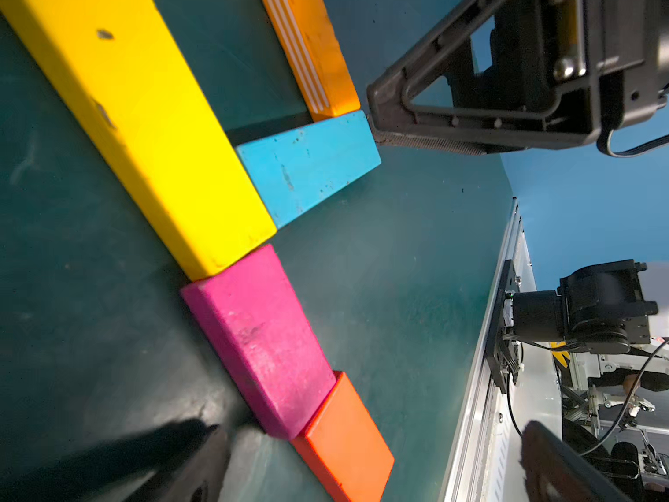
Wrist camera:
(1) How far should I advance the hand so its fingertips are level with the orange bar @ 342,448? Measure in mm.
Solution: 12 mm
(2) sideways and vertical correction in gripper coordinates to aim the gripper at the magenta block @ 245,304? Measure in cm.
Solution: left: 4.1 cm, up: 3.2 cm
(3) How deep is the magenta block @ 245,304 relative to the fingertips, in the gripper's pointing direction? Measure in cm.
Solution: 1.5 cm
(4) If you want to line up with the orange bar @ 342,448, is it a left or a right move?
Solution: left
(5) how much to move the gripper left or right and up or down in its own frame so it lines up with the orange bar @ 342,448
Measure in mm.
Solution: left: 13 mm, down: 32 mm
